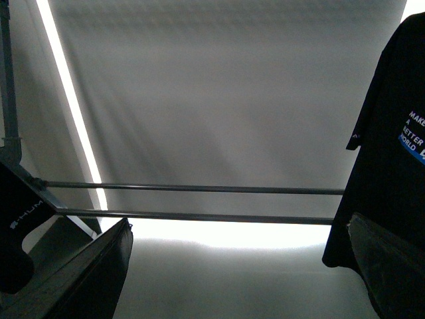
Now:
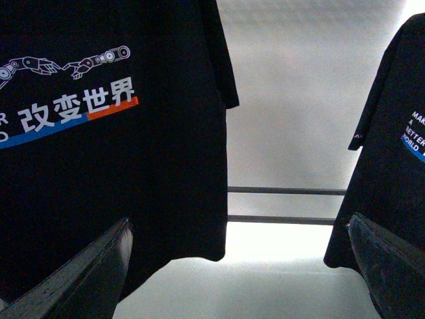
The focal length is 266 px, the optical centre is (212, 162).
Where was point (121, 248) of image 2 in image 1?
on the gripper
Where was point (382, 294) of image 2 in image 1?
on the gripper
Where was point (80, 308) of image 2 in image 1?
on the gripper
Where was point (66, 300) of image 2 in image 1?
on the gripper
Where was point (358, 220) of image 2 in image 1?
on the gripper
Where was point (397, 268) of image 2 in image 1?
on the gripper
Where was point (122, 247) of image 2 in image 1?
on the gripper
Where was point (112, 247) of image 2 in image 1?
on the gripper
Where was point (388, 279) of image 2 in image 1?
on the gripper
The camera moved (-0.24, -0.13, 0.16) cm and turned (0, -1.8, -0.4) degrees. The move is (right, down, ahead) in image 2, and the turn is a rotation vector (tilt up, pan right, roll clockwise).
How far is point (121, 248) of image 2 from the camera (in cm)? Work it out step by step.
Match in image 1: it moves with the camera, so can't triangulate
Depth by eye ~ 8.9 cm
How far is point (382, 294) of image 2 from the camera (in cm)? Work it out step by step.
Match in image 1: it moves with the camera, so can't triangulate
Depth by eye ~ 8.2 cm
